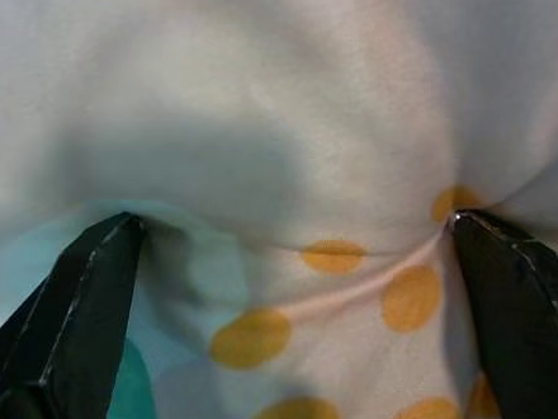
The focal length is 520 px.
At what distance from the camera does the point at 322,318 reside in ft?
0.33

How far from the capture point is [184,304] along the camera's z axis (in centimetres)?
10.4

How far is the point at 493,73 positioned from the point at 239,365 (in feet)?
0.23

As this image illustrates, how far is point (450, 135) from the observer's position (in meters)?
0.09

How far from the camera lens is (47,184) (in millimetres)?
104

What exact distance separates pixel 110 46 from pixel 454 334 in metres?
0.08

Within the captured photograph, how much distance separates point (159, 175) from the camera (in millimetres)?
93

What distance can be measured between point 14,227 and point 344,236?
0.235ft

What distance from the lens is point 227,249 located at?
0.10 metres

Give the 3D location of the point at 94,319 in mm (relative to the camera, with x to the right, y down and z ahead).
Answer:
(-30, 18, 85)

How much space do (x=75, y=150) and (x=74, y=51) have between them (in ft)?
0.06

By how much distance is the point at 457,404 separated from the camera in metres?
0.11

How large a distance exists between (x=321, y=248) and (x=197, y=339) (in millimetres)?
32

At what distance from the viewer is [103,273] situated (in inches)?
3.54

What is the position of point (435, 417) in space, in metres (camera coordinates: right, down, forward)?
(0.030, 0.040, 0.106)

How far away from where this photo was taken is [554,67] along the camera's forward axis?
0.254 feet

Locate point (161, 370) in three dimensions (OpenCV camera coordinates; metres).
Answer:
(-0.025, 0.033, 0.111)

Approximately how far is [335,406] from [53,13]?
0.09 m

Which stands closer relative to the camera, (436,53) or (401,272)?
(436,53)

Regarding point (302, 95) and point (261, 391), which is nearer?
point (302, 95)

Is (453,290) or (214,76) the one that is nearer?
(214,76)
